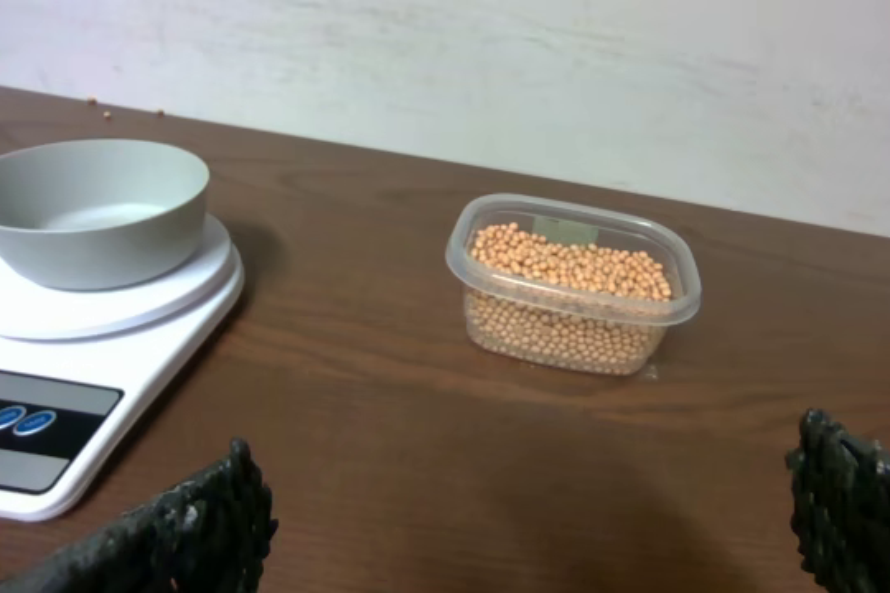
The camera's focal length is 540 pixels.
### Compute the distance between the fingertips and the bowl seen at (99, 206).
About 38.4 centimeters

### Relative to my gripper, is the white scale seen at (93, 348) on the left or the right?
Left

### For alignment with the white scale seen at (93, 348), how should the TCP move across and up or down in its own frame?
22.5 centimeters left, 7.2 centimeters down

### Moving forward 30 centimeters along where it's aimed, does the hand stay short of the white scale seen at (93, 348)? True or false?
False

